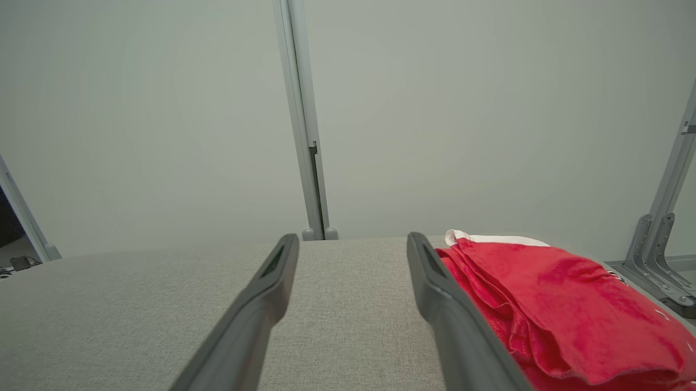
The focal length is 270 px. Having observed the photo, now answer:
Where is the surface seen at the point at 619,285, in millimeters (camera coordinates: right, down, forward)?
(242, 61, 228)

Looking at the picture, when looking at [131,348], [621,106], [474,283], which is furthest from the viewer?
[621,106]

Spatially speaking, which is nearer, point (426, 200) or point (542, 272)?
point (542, 272)

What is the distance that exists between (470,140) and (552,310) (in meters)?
0.614

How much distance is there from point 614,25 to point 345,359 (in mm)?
931

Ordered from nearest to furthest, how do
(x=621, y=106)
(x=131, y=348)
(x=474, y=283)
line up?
(x=474, y=283) → (x=131, y=348) → (x=621, y=106)

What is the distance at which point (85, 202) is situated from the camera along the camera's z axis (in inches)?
34.57

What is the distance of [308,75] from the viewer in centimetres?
68.3

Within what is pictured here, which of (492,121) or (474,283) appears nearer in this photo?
(474,283)

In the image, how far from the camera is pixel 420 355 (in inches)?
9.60

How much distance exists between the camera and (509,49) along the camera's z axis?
2.070ft

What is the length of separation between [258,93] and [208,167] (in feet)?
0.886

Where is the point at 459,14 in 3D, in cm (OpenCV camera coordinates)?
(26.2, -47.4, 61.2)

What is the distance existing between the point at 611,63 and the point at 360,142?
25.52 inches

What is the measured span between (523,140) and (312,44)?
1.980 ft

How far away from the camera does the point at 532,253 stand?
10.51 inches

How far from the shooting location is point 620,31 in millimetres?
595

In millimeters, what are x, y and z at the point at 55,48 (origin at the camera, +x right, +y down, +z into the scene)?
(-803, -468, 688)

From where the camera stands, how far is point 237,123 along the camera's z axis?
0.745 m

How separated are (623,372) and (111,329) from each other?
0.470 metres

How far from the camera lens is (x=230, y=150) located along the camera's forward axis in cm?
77.7

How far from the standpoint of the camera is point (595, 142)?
27.48 inches

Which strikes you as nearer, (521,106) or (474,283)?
(474,283)
